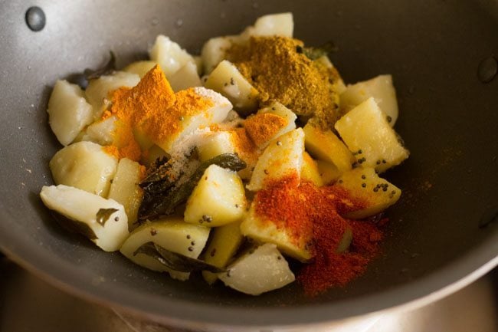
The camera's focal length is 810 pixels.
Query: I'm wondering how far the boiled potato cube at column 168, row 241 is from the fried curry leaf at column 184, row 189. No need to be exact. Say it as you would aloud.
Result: Two centimetres
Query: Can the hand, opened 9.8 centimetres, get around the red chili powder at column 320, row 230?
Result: Yes
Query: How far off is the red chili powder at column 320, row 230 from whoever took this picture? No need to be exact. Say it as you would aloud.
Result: Thirty-three centimetres
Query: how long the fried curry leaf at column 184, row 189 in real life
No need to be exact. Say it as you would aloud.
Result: Five centimetres
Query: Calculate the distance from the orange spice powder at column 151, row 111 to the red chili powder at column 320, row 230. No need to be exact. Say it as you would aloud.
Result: Nine centimetres
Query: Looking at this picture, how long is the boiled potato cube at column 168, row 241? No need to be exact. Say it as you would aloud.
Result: Four centimetres
